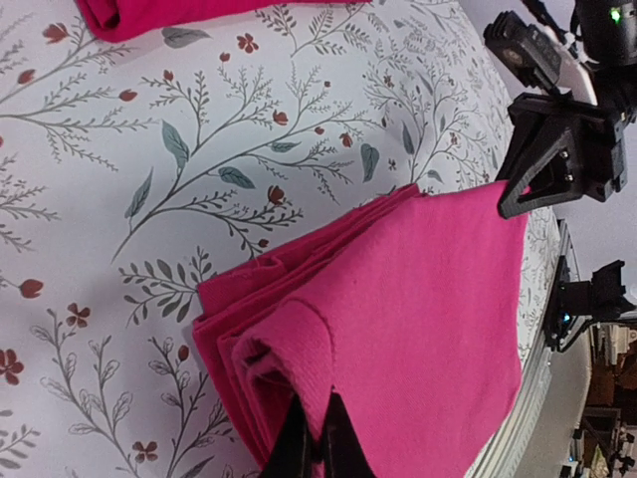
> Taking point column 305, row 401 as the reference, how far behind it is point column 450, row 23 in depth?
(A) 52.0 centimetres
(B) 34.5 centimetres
(B) 34.5 centimetres
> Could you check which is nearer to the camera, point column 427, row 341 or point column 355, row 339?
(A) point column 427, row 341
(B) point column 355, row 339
(B) point column 355, row 339
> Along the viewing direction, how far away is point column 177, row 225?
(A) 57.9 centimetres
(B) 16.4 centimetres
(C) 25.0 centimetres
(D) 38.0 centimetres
(B) 16.4 centimetres
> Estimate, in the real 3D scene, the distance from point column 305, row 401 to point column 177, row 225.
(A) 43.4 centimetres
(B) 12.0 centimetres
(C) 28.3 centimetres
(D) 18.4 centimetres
(B) 12.0 centimetres
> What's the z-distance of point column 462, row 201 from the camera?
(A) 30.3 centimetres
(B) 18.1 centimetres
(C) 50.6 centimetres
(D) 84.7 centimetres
(B) 18.1 centimetres
